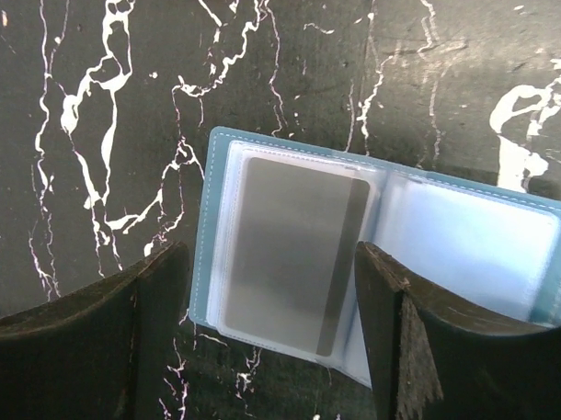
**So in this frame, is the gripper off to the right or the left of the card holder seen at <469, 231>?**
Left.

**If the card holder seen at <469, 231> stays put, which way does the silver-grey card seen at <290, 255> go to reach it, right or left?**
Right.

